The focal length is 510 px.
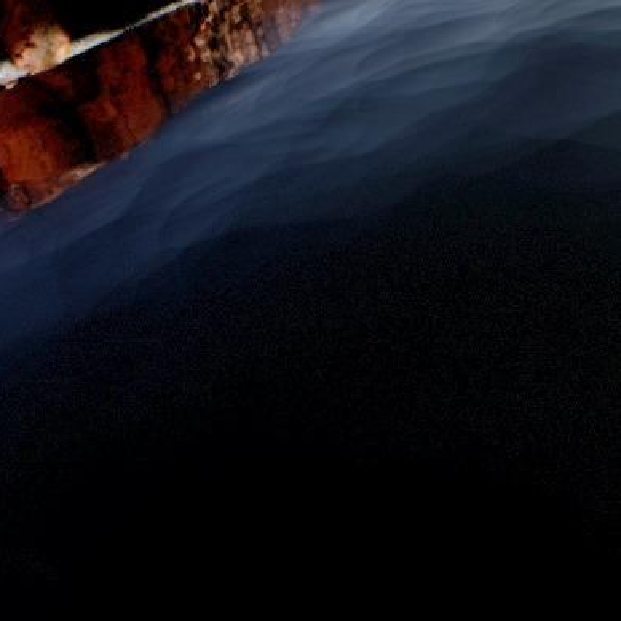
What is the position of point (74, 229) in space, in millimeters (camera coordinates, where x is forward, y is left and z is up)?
(15217, 7079, 2364)

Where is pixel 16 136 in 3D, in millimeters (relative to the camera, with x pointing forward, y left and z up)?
(24569, 13955, 8086)

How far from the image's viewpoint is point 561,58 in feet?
51.2

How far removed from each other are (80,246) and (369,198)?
8.02 metres

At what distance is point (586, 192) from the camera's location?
419 inches

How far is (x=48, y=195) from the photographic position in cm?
1776

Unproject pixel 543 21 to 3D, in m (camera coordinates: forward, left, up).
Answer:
(17.94, -7.16, 8.83)

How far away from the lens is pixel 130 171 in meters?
17.5

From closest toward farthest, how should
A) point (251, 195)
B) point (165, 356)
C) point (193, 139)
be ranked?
point (165, 356)
point (251, 195)
point (193, 139)

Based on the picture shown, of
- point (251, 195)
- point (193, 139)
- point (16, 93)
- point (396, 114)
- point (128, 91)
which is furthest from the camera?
point (16, 93)

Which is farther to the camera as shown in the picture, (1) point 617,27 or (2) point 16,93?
(2) point 16,93

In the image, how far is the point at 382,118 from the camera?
1563 cm

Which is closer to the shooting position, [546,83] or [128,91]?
[546,83]

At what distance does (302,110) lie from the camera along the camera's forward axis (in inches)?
695

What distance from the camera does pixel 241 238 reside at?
12388 mm

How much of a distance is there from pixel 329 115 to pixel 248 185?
163 inches

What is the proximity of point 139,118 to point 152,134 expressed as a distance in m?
2.57

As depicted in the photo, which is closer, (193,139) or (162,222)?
(162,222)

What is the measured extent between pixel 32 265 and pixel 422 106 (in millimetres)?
11795

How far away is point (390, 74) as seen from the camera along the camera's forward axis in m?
18.1

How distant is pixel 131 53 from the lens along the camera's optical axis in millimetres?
31460

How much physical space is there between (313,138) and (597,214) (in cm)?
840

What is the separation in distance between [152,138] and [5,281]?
8.32m
